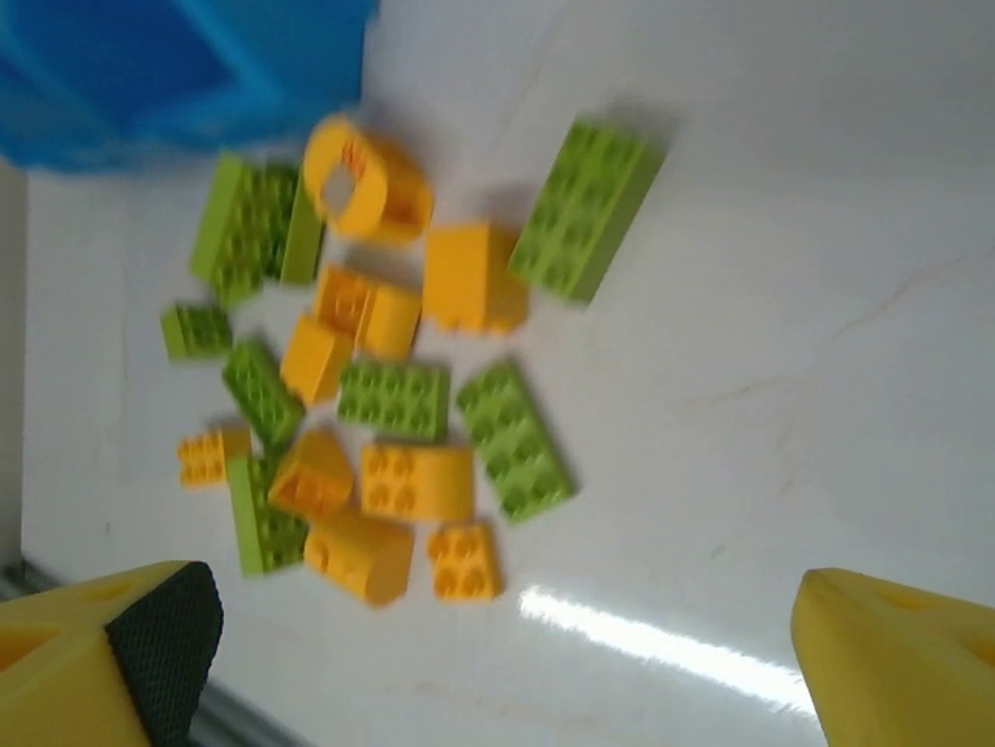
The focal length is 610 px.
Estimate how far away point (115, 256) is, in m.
0.468
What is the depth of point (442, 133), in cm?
28.5
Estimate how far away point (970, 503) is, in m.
0.176
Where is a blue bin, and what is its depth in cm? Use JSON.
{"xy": [112, 84], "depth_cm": 33.2}
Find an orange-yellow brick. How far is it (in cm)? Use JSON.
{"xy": [412, 483], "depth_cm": 27.3}
